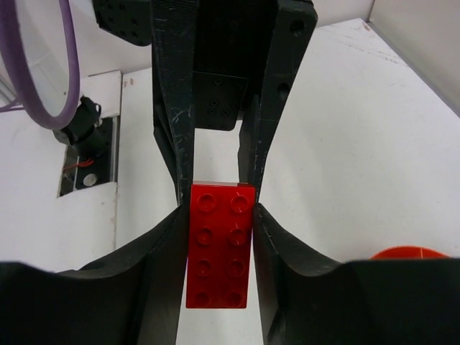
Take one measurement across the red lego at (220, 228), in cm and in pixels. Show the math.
Actual size ≈ 6.5 cm
Edges: (217, 307), (223, 183)
Size in the image = √((223 − 217)² + (307 − 183)²) = 124 px
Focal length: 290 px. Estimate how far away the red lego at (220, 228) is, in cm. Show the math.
Depth = focal length × actual size ÷ size in the image = 290 × 6.5 ÷ 124 = 15.2 cm
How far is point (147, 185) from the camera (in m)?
0.566
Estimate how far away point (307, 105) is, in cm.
62.7
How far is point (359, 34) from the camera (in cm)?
75.0
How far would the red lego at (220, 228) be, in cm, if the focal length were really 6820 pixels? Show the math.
Depth = focal length × actual size ÷ size in the image = 6820 × 6.5 ÷ 124 = 357.5 cm
